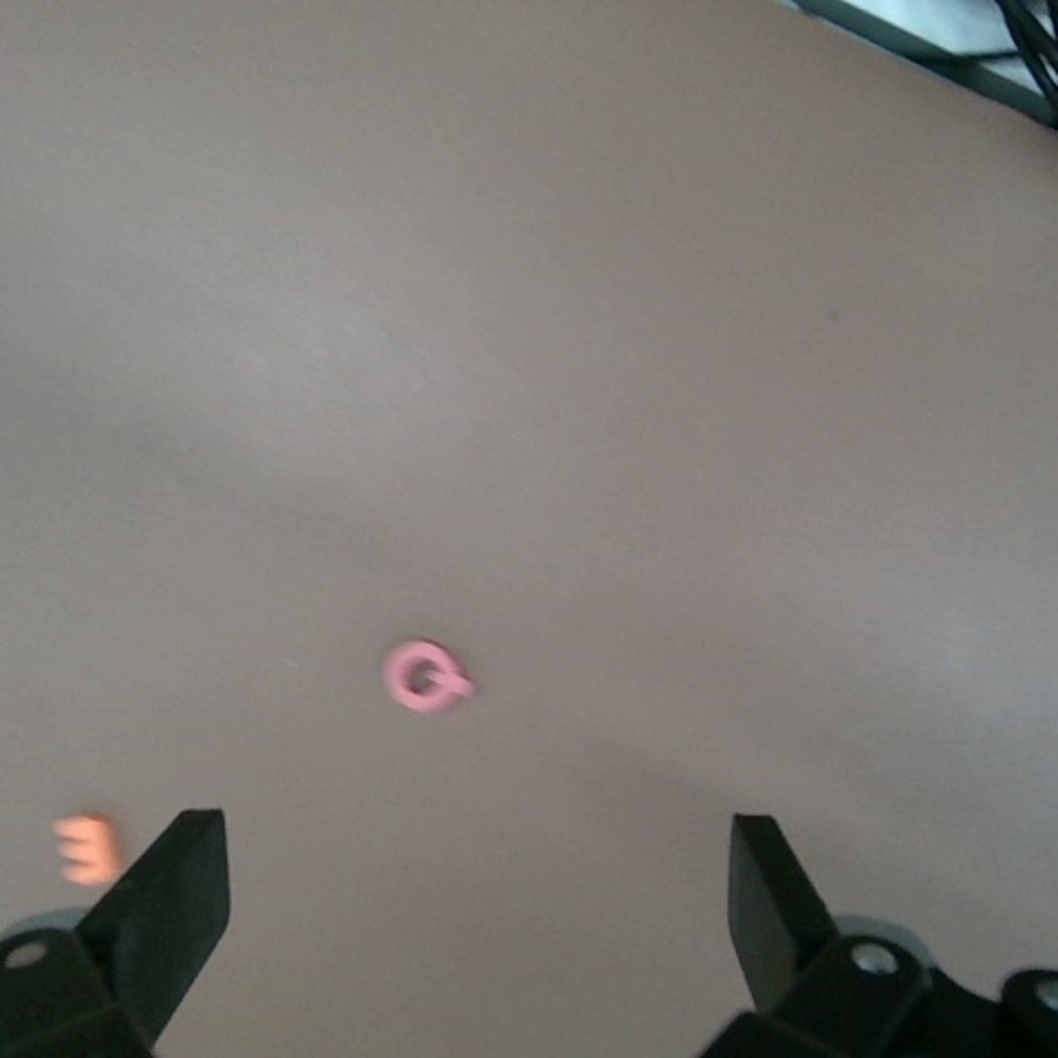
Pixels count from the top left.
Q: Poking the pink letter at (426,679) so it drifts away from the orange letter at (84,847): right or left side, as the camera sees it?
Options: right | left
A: left
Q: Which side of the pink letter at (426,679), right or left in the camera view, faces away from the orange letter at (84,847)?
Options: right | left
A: right
